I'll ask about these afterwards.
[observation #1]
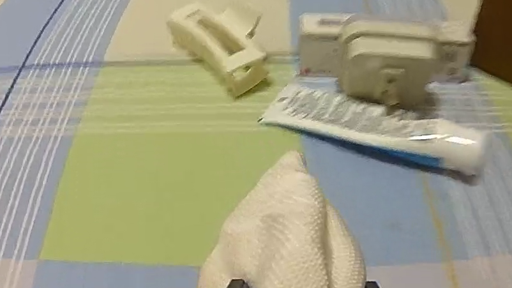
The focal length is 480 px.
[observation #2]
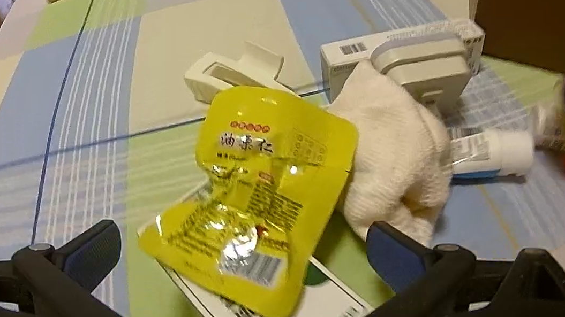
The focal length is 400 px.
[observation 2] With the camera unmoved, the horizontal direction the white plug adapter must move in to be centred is left.
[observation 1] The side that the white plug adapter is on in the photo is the right.
